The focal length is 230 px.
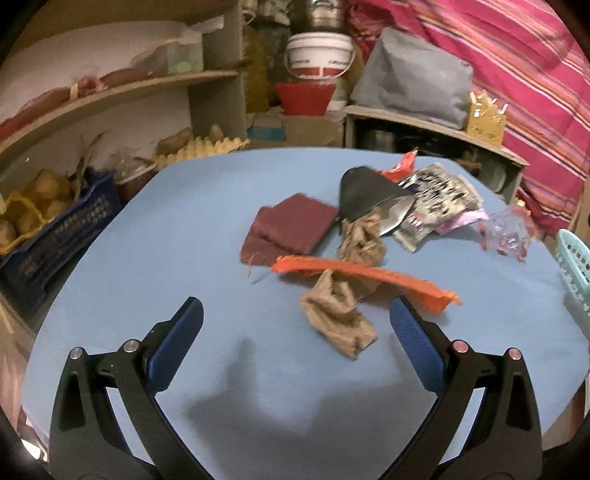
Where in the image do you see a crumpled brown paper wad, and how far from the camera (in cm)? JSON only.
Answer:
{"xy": [338, 319], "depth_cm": 13.8}

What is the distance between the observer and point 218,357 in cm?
13.8

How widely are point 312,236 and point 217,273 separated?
0.095 metres

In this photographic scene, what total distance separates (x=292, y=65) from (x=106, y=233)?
980mm

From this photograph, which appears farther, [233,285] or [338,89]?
[338,89]

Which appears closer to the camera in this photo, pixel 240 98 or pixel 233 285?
pixel 233 285

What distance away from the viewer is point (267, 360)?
0.454 feet

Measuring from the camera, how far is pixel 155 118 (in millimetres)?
628

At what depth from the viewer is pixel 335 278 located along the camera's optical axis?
0.151 meters

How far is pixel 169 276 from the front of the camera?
19.8cm

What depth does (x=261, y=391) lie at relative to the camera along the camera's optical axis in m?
0.120

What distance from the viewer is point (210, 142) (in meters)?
0.757

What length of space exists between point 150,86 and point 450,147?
3.531 feet

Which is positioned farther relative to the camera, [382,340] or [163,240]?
[163,240]

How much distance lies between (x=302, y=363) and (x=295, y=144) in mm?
715

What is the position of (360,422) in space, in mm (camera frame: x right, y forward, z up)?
(40, 100, -114)

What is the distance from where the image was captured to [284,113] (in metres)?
0.757

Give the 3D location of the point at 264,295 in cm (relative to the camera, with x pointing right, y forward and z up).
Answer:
(-2.5, 18.3, -5.0)
